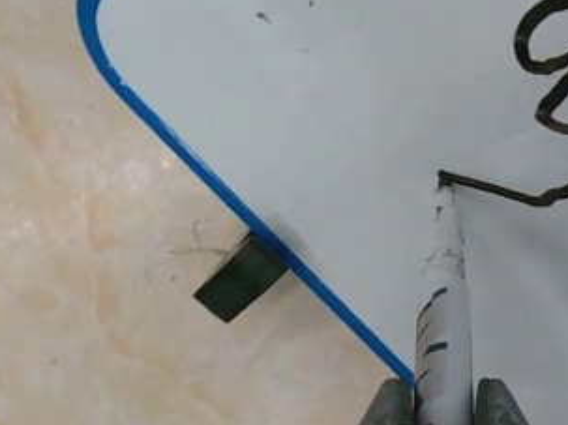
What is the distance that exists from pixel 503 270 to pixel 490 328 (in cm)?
2.2

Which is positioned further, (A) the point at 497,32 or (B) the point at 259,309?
(B) the point at 259,309

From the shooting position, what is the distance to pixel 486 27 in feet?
0.49

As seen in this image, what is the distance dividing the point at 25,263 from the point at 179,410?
0.07 m

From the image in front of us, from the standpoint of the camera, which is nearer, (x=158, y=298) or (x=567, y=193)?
(x=567, y=193)

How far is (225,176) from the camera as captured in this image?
0.23 meters

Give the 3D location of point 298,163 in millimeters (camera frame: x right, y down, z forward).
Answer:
(5, -12, 207)

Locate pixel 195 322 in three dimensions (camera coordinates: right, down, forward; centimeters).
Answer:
(-2.7, 3.5, 26.8)

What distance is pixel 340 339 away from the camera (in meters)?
0.26

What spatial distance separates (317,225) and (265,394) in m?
0.08

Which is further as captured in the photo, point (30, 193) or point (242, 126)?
point (30, 193)

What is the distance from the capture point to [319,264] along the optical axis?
225 millimetres

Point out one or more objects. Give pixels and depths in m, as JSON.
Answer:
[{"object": "slim white marker", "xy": [439, 279], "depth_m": 0.154}]

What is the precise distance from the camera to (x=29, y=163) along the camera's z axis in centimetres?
27.1

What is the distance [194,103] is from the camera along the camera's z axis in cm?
21.9

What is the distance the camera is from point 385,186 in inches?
7.58

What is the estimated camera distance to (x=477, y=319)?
19.9 centimetres
